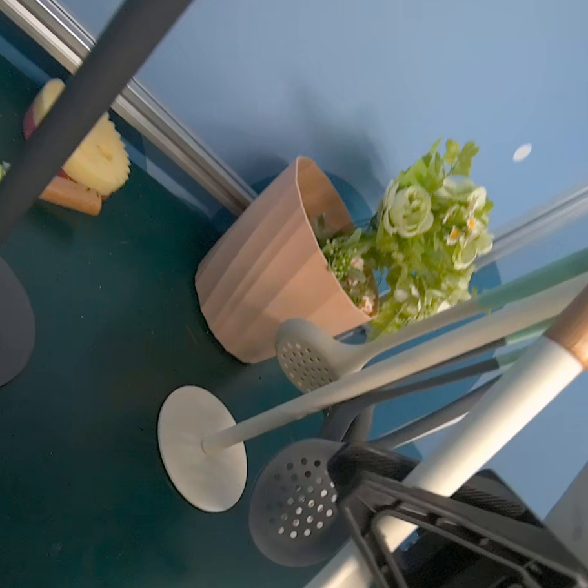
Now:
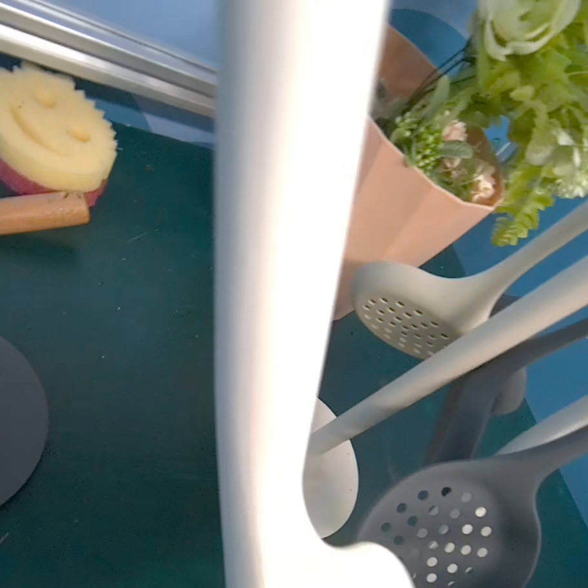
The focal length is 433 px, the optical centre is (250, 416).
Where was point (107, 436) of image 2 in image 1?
[73, 375]
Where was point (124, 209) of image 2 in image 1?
[118, 218]
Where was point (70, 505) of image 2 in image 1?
[36, 414]
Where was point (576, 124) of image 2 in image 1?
[422, 287]
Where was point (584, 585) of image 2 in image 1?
out of view
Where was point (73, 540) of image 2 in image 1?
[33, 440]
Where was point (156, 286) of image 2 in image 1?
[130, 283]
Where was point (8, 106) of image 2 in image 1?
hidden
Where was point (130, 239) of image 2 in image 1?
[118, 241]
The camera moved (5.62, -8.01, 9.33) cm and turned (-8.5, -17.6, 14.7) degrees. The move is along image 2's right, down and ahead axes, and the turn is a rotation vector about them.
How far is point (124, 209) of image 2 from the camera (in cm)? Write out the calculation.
In image 1: (118, 218)
Lens distortion: small, but non-square pixels can throw off triangulation
Depth by eye ≈ 39.3 cm
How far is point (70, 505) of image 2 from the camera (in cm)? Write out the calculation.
In image 1: (36, 414)
Lens distortion: small, but non-square pixels can throw off triangulation
Depth by eye ≈ 28.3 cm
